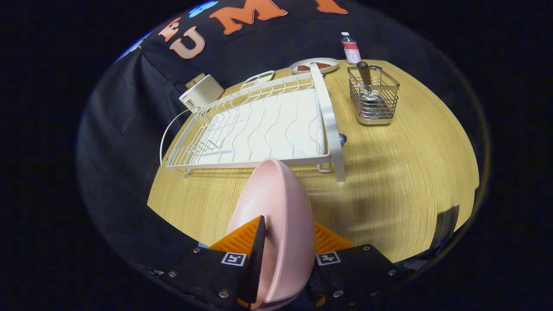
Operator: Tell me which of the point at x=364, y=157 and the white dish rack @ x=255, y=129 is more distant from the lens. Tell me briefly.
Robot: It would be the white dish rack @ x=255, y=129.
Operator: What's nearer the camera in this picture, the point at x=271, y=82 or the point at x=349, y=195? Tell me briefly.
Robot: The point at x=349, y=195 is nearer.
Operator: which one closer to camera, the point at x=376, y=222 or the point at x=224, y=219? Tell me briefly.
Robot: The point at x=376, y=222.
Operator: distance from camera to the point at x=338, y=246? Tell me briefly.
Robot: It's roughly 77 mm from the lens.
Operator: Estimate the distance between the camera and the point at x=293, y=129. Tell me briefly.
Robot: Depth: 263 mm.
